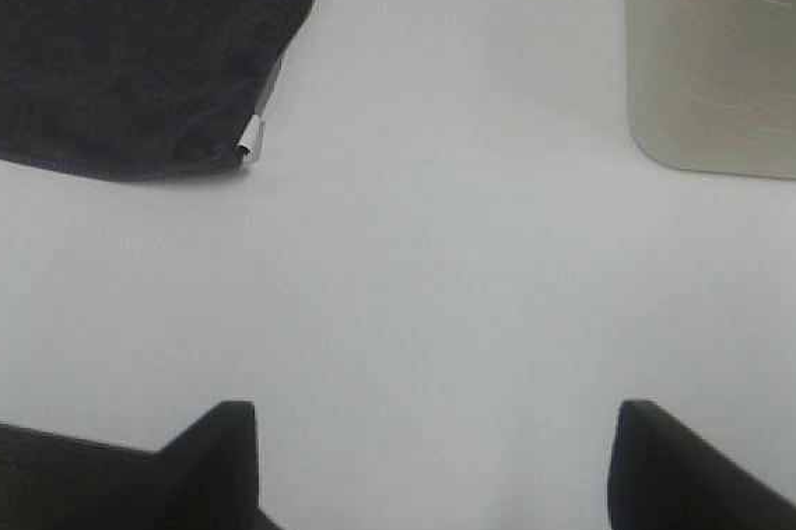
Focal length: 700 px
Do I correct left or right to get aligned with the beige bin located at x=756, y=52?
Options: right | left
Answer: right
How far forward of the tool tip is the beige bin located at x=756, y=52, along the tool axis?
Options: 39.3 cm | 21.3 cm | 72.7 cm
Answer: 21.3 cm
